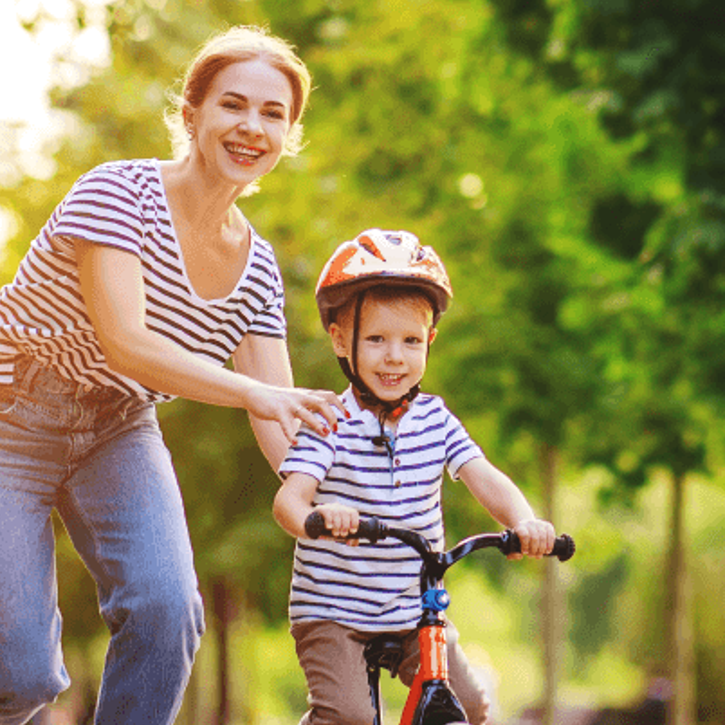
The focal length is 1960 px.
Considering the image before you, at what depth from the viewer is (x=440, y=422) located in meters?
5.47

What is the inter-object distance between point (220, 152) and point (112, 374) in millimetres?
666

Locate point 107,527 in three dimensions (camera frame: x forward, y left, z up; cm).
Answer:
(533, 70, -45)

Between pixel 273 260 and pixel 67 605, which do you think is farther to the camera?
pixel 67 605

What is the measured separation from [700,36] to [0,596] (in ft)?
22.1

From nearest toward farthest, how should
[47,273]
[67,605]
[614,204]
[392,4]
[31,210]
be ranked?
[47,273] < [614,204] < [392,4] < [31,210] < [67,605]

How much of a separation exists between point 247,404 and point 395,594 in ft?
2.79

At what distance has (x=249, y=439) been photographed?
18.0 meters

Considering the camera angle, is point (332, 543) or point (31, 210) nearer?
point (332, 543)

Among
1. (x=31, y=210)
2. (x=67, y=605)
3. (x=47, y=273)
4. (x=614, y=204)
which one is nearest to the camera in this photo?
(x=47, y=273)

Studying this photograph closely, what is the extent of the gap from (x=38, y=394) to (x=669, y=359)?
37.6ft

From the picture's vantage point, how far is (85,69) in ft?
51.9

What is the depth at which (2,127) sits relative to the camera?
62.1 feet

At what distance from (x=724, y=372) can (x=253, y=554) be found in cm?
509

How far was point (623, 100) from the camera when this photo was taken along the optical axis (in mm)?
11043

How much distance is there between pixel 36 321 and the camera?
530 centimetres

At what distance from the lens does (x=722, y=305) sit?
11438 millimetres

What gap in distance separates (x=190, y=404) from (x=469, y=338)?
2.63 m

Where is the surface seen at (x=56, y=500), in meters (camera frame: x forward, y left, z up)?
(5.50, 0.86, -0.39)

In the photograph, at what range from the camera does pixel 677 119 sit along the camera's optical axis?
10.9 m

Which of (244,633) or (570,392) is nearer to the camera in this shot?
(570,392)

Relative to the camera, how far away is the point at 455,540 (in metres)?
19.3

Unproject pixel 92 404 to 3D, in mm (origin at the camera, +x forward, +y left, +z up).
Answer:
(5405, 746, -117)
